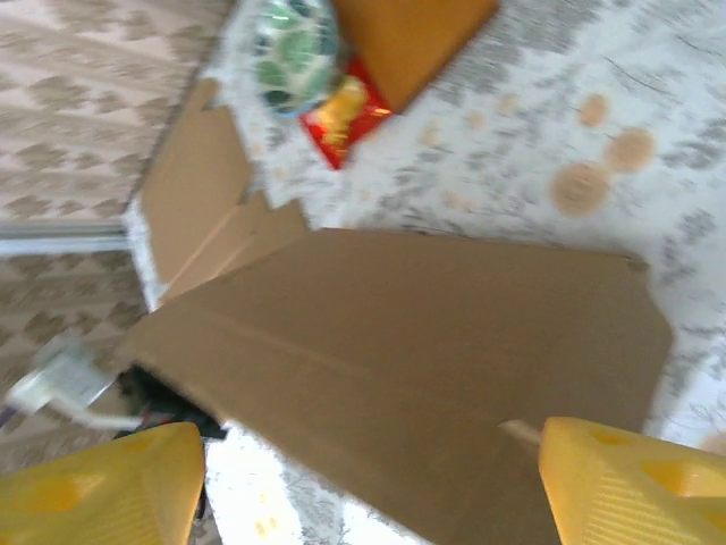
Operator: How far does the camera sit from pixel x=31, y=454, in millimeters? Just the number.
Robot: 703
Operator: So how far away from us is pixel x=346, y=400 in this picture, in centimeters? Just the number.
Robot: 19.2
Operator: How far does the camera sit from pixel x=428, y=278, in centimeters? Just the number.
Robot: 27.5
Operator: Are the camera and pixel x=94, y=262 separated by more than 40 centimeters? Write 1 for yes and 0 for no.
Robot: 1
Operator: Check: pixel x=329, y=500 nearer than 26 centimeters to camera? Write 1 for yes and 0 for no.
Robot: 0
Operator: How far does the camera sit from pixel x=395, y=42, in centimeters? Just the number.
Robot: 39.6
